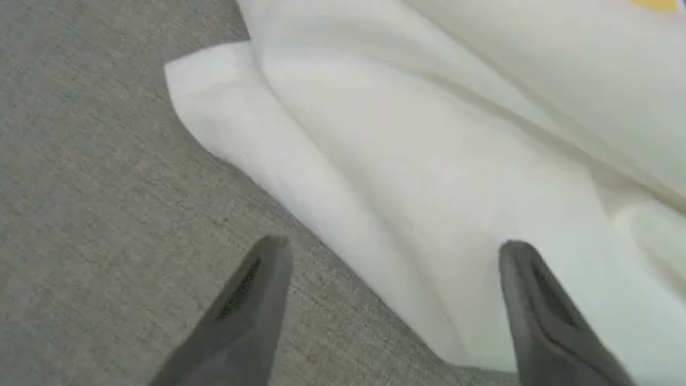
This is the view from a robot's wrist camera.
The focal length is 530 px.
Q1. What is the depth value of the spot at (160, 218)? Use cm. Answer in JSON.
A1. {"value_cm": 14}

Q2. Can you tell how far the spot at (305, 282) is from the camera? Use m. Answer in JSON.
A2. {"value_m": 0.13}

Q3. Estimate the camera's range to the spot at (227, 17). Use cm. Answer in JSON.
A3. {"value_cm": 15}

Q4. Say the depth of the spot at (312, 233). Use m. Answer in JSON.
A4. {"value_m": 0.13}

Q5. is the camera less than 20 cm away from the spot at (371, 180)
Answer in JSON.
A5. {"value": true}

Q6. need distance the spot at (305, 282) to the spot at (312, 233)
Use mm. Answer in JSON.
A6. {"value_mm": 13}

